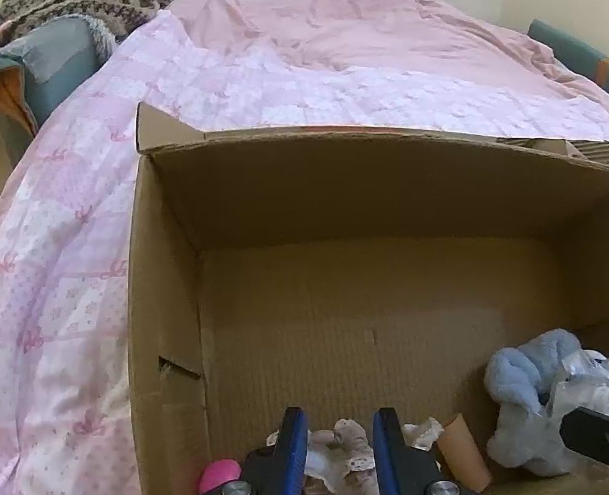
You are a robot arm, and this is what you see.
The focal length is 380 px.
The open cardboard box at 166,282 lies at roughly 6.5 inches from the camera.
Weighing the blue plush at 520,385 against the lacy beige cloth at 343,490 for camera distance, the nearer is the lacy beige cloth.
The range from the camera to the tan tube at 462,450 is 7.3 inches.
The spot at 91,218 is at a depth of 12.8 inches.
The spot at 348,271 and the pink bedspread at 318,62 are 30.5 inches apart.
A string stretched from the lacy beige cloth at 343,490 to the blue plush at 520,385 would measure 4.7 inches.
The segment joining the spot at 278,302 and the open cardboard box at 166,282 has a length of 3.3 inches.
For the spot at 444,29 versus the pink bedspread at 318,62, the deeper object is the spot at 444,29.
